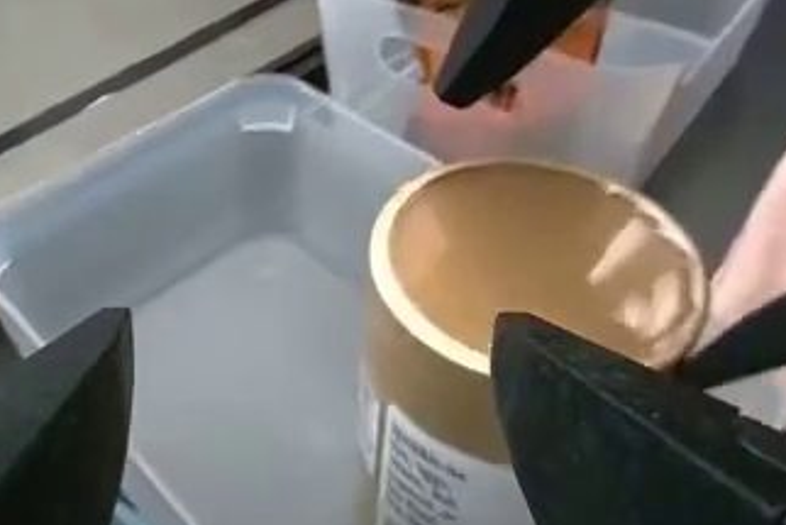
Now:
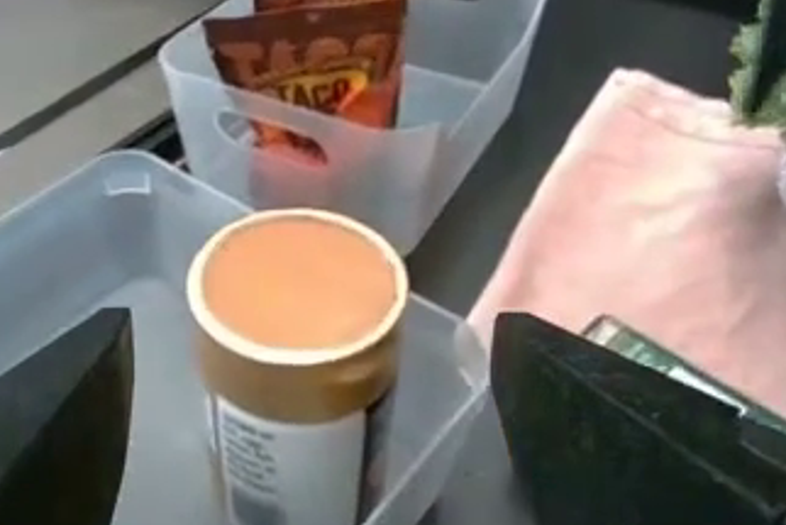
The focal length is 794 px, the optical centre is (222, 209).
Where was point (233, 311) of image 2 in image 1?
[445, 289]
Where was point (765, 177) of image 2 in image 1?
out of view
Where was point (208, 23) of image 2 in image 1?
out of view
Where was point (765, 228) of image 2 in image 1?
out of view
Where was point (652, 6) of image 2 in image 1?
out of view
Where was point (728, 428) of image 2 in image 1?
on the gripper
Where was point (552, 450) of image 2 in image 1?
on the gripper
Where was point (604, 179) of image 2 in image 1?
out of view
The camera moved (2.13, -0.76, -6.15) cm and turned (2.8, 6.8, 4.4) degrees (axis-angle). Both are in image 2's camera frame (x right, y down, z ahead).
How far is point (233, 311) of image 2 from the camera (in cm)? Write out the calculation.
In image 1: (445, 289)
Lens distortion: small
Corrected for the turn = (445, 289) rotated by (-2.8, -6.8, -4.4) degrees = (354, 312)
Shift in x = 354 - 233 = 121 px
Pixels from centre = 354 - 222 = 132 px
Depth = (focal length * move right - pixels from centre * move ahead) / shift = (794 * 2.13 - 132 * (-6.15)) / 121 = (1691.22 - (-811.8)) / 121 = 2503.02 / 121 = 20.7 cm
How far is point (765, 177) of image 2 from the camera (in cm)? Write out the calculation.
In image 1: out of view, so can't triangulate
Estimated depth ≈ 39.4 cm
